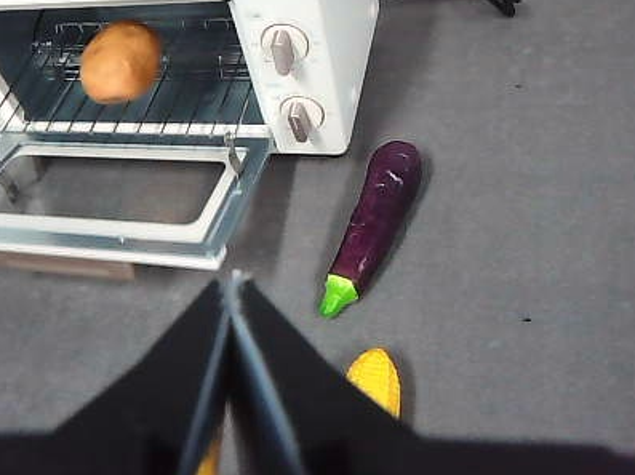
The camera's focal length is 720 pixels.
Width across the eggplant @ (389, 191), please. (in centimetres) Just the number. 3.8
